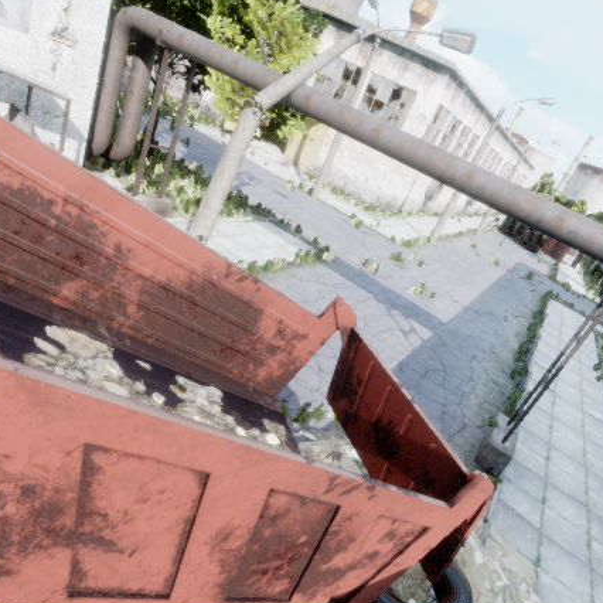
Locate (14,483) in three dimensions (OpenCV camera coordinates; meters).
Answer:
(-1.26, 0.81, 2.02)

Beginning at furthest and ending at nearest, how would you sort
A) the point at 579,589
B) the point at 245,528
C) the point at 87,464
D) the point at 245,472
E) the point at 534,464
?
the point at 534,464
the point at 579,589
the point at 245,528
the point at 245,472
the point at 87,464

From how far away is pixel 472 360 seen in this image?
14.9m

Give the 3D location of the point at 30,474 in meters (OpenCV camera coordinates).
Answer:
(-1.19, 0.77, 2.02)

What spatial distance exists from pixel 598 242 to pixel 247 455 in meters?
8.09

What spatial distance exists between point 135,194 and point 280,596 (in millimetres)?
12921

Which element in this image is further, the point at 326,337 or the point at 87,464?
the point at 326,337

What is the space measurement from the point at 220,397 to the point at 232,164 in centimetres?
615

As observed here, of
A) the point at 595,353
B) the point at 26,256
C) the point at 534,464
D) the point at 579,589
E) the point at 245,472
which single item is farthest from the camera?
the point at 595,353

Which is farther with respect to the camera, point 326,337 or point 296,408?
point 296,408

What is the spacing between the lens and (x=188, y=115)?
35.0m

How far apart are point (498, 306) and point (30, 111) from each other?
20.7 metres

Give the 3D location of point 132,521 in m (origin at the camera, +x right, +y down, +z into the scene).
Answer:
(-0.92, 1.21, 2.47)

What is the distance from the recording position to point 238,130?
389 inches

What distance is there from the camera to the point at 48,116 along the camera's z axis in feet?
40.3

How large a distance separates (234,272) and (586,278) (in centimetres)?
5688

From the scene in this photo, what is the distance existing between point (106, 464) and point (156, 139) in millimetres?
25603

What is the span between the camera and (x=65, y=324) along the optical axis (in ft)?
15.2

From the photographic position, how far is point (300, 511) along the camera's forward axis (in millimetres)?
3008

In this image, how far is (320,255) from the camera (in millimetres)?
17542

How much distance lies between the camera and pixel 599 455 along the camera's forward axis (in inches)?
484

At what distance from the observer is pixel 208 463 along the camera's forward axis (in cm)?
239

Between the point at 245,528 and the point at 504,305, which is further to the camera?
the point at 504,305
